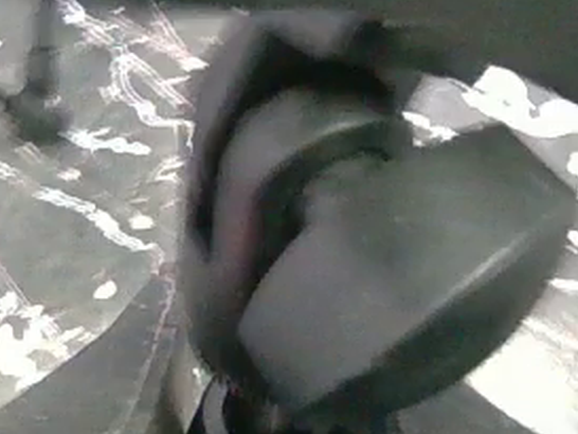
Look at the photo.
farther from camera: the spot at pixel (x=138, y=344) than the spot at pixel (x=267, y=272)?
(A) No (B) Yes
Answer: (B) Yes
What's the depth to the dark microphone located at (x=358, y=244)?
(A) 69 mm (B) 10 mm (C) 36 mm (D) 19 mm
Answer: (A) 69 mm
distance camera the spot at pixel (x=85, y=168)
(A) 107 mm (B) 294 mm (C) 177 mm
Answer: (B) 294 mm
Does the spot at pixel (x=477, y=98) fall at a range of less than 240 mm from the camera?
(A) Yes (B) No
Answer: (B) No
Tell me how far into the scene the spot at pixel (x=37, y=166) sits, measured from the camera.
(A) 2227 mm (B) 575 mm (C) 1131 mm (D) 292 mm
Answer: (D) 292 mm
